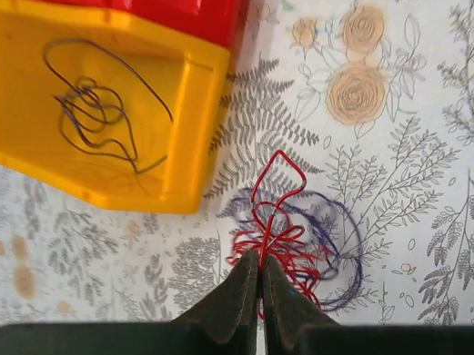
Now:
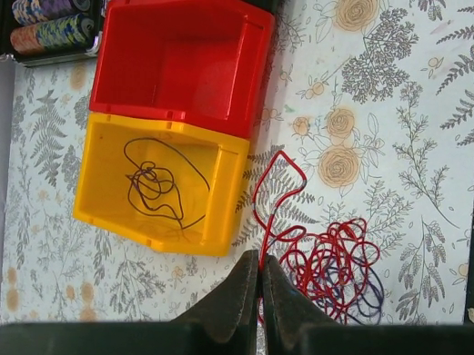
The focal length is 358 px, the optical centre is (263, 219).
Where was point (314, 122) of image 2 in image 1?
[324, 26]
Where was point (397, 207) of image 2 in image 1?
[435, 156]
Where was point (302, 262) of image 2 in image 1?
[298, 224]
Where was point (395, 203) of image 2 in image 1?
[433, 151]
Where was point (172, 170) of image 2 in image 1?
[120, 91]
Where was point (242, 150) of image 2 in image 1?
[219, 64]
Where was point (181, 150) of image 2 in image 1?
[131, 62]
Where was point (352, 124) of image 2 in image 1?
[380, 32]
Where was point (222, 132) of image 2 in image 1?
[190, 33]
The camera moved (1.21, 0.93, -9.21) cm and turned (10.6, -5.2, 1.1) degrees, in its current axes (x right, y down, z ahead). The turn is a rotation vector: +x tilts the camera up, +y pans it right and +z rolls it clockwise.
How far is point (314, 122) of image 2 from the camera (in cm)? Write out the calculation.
Match in image 1: (324, 26)
Lens distortion: small
With the camera's turn undone = (324, 26) rotated by (-10.6, 5.2, -1.1) degrees = (349, 101)
Parallax in x = 349 - 314 = 35 px
Pixels from centre = 349 - 263 = 86 px
Depth = (focal length × move right - pixels from centre × move ahead) / parallax = (358 × 1.21 - 86 × (-9.21)) / 35 = (433.18 - (-792.06)) / 35 = 1225.24 / 35 = 35.0 cm
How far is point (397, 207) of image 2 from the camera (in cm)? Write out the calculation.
Match in image 1: (435, 156)
Lens distortion: small
With the camera's turn undone = (435, 156) rotated by (-10.6, 5.2, -1.1) degrees = (473, 218)
Parallax in x = 473 - 397 = 76 px
Pixels from centre = 473 - 263 = 210 px
Depth = (focal length × move right - pixels from centre × move ahead) / parallax = (358 × 1.21 - 210 × (-9.21)) / 76 = (433.18 - (-1934.1)) / 76 = 2367.28 / 76 = 31.1 cm
